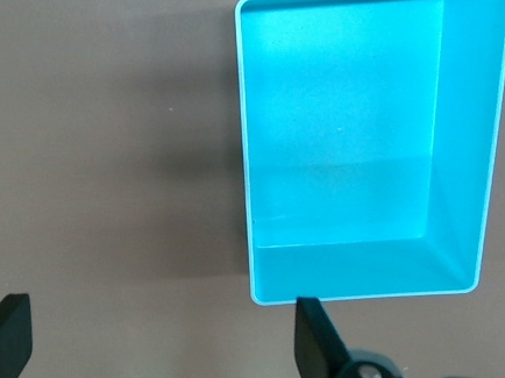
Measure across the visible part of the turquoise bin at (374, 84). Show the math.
Real size ≈ 25.4 cm
Edges: (244, 147), (496, 132)
Size in pixels = √((496 − 244)² + (147 − 132)²) = 252 px
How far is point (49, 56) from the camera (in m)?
0.51
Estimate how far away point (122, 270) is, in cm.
59.1
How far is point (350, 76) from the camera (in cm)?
50.7
